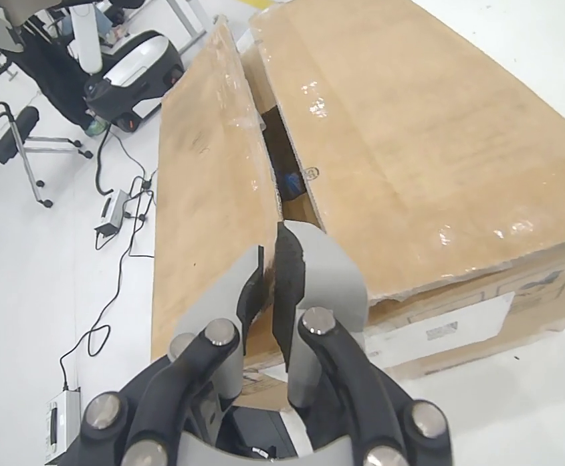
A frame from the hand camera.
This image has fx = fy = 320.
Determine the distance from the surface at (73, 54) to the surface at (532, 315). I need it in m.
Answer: About 2.649 m
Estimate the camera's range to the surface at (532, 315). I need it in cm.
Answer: About 17.6 cm
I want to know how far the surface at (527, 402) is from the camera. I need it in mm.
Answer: About 213 mm
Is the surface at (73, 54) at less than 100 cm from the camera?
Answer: Nope
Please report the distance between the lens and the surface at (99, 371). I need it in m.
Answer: About 1.228 m
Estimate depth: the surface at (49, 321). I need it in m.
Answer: About 1.543 m
